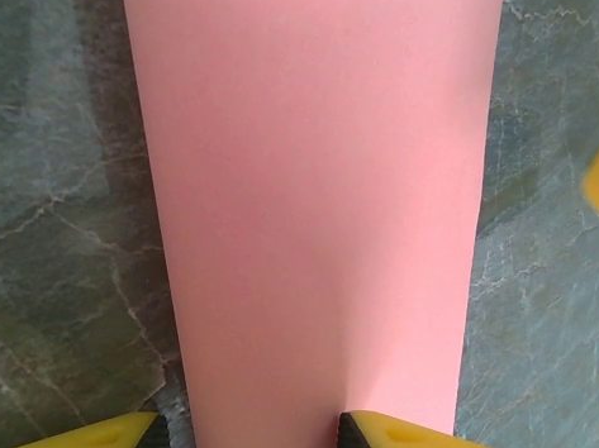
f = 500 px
(1) The sheet at column 314, row 196 relative to the end effector axis, up/down, as seen from the wrist camera? Reply in plain English.
Solution: Nudge it 4.3 centimeters up.
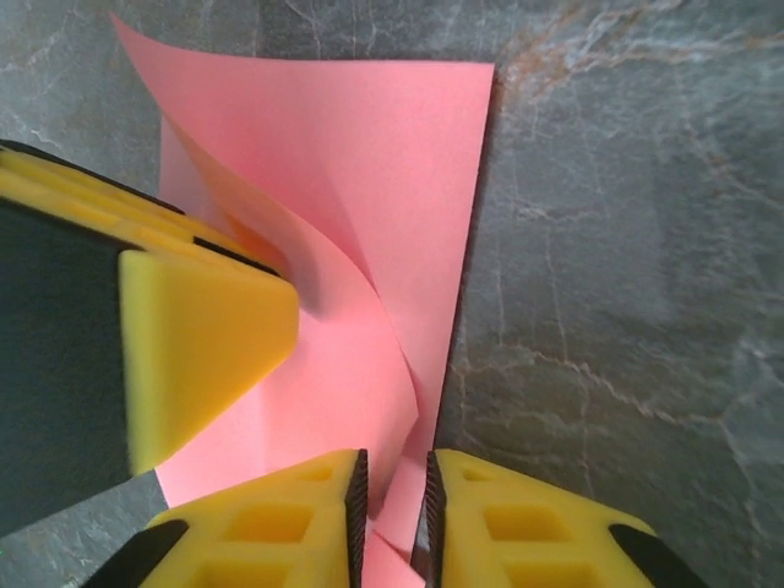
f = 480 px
(2) The sheet at column 392, row 159 relative to the end effector axis, up/down, as seen from the wrist camera? Reply in plain English.
Solution: Nudge it 5.5 centimeters up.
